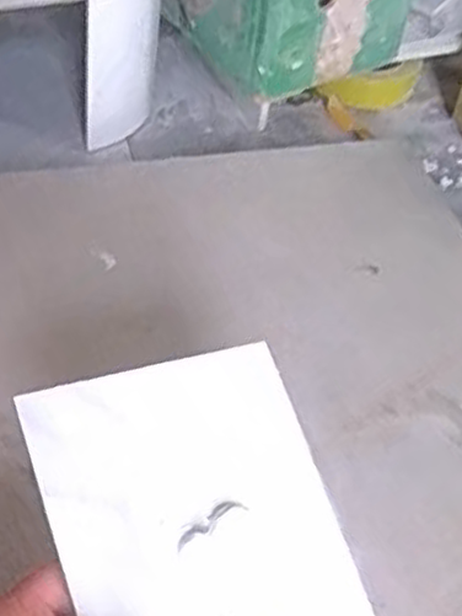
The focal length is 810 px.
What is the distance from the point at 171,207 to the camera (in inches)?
27.99

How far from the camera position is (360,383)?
605 mm

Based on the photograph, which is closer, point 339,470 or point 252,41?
point 339,470

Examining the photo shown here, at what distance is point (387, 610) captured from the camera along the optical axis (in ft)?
1.568

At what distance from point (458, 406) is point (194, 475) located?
0.279 meters

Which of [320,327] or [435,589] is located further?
[320,327]

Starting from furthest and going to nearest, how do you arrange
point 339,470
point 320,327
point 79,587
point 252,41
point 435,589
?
point 252,41, point 320,327, point 339,470, point 435,589, point 79,587

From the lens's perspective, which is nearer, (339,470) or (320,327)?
(339,470)

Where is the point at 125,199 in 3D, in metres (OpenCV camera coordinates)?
(-0.091, -0.091, 0.715)

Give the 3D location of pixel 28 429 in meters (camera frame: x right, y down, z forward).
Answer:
(-0.096, 0.057, 0.374)

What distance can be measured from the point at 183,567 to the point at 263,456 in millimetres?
69

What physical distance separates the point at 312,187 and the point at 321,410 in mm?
246

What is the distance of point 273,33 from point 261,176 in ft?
0.387

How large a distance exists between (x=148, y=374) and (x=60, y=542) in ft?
0.315

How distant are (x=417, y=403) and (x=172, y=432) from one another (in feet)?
0.854

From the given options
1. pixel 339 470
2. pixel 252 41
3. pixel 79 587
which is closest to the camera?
pixel 79 587

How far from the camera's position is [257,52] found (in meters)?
0.770

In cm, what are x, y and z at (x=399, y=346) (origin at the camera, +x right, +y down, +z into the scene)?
(12.6, 3.1, 63.5)

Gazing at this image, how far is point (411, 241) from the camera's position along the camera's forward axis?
727 millimetres

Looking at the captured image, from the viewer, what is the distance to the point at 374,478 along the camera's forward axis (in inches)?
21.42

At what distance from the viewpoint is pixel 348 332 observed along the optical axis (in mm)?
634

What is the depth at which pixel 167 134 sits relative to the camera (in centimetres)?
86.3

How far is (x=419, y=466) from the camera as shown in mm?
558
